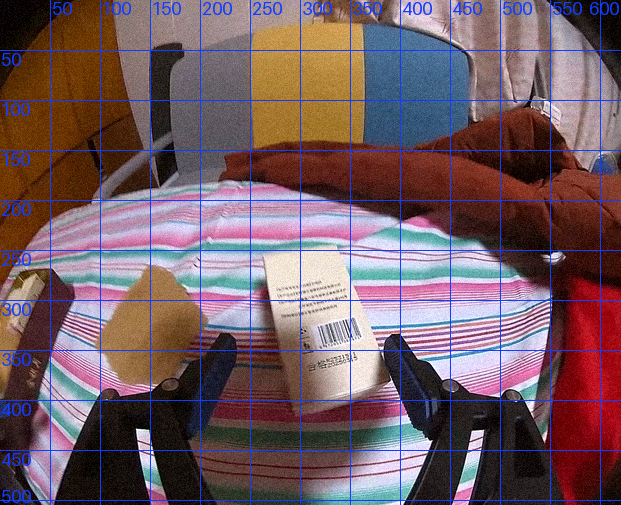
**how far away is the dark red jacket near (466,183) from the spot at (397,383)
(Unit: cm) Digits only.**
19.7

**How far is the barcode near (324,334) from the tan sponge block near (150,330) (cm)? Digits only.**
10.5

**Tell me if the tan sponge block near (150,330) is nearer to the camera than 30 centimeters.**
Yes.

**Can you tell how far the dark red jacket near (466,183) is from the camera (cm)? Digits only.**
18.1

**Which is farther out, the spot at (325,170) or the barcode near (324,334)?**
spot at (325,170)

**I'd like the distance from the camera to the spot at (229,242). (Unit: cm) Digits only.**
23.8

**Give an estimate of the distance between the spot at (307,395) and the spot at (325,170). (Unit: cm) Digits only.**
23.3

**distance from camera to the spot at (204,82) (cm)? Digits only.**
60.5

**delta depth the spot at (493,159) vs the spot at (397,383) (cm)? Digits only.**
14.0

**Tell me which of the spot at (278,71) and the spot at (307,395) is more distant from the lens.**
spot at (278,71)

